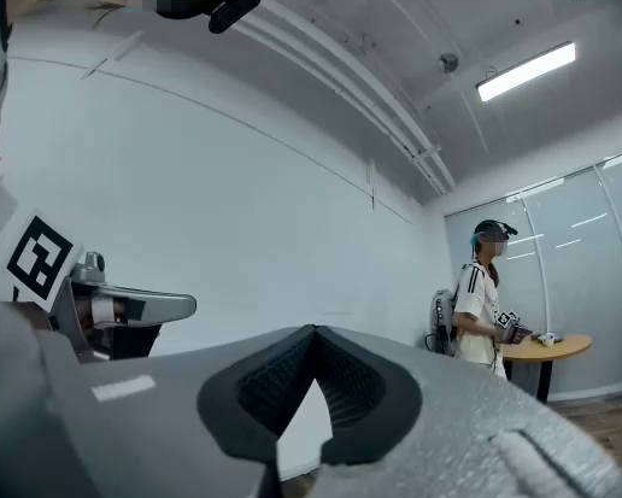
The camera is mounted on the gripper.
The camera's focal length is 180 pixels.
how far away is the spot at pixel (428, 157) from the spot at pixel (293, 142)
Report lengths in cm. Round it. They're about 161 cm apart.
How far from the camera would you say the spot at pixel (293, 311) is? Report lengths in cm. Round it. That's 97 cm.
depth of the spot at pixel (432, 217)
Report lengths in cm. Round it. 225 cm, roughly.
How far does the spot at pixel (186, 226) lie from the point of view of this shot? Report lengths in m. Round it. It's roughly 0.74 m from the lens.
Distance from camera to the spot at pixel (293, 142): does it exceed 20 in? Yes
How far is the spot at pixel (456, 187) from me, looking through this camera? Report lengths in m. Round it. Looks like 2.01 m.
